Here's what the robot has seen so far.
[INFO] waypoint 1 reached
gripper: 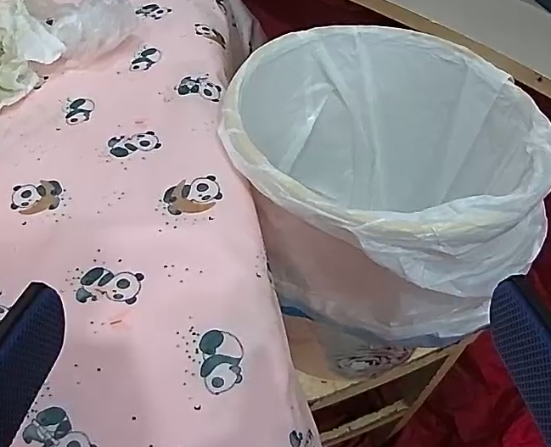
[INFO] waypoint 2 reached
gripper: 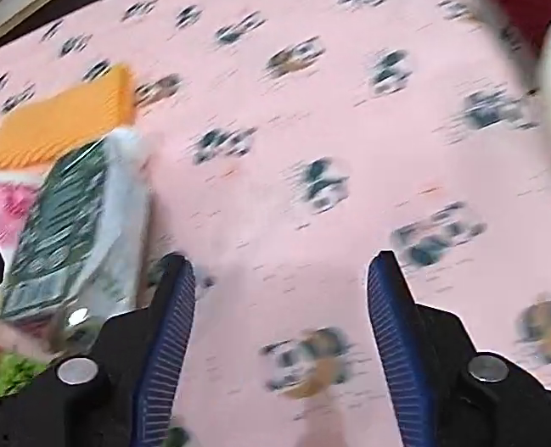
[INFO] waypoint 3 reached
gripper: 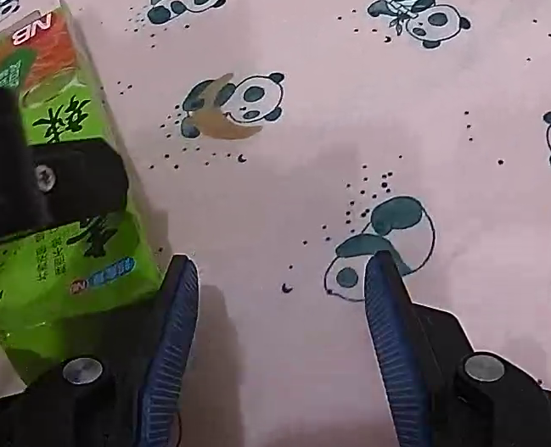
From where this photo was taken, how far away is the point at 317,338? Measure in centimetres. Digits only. 12.6
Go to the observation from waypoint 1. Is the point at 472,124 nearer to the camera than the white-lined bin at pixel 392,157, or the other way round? point at 472,124
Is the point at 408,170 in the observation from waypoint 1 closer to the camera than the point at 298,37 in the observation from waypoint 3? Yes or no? No
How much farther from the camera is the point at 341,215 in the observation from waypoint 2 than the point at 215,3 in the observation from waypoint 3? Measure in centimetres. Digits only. 4.4
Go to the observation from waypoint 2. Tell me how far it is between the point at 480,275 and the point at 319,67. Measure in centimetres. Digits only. 17.1
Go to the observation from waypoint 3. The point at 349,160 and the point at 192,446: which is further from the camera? point at 349,160
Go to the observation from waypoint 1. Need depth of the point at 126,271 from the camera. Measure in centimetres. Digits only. 27.7
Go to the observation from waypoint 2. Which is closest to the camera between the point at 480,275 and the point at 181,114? point at 480,275
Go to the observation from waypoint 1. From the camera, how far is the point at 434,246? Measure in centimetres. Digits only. 29.1
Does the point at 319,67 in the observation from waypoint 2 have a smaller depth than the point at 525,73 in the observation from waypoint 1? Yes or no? Yes
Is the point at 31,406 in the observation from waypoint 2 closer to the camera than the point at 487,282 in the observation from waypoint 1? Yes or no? Yes
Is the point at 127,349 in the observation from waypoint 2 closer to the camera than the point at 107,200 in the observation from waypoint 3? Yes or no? Yes
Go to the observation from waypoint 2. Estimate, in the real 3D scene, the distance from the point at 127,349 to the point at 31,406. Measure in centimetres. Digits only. 2.3
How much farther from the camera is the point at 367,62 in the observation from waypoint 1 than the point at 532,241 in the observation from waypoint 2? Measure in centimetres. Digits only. 27.5
